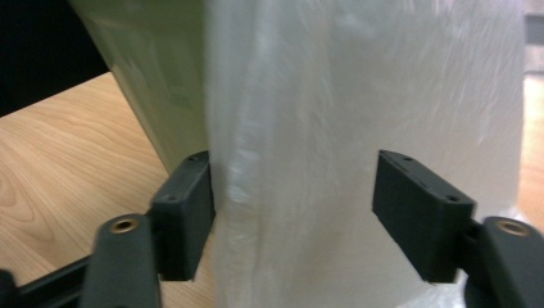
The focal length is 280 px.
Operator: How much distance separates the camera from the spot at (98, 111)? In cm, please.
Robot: 40.8 cm.
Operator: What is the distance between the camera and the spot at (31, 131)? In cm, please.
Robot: 37.8 cm.
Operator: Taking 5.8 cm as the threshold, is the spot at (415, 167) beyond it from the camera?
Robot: Yes.
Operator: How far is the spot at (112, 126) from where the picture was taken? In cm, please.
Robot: 37.3 cm.
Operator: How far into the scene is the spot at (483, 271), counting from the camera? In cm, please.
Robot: 6.1 cm.
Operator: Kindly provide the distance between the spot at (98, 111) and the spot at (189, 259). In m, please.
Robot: 0.421 m.
